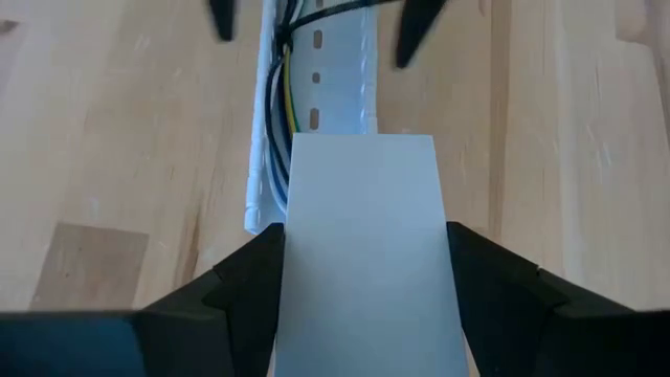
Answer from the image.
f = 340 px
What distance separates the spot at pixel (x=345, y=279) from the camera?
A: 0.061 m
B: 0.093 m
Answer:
B
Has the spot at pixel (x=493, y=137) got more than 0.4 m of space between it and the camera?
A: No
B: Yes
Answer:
A
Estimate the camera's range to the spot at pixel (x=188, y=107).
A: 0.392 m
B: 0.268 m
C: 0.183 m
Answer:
C
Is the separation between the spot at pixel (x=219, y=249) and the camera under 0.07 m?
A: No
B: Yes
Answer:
A
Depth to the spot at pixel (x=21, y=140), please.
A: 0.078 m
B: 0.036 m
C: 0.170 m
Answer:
C
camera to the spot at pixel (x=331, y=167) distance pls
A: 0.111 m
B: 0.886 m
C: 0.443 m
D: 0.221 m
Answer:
A
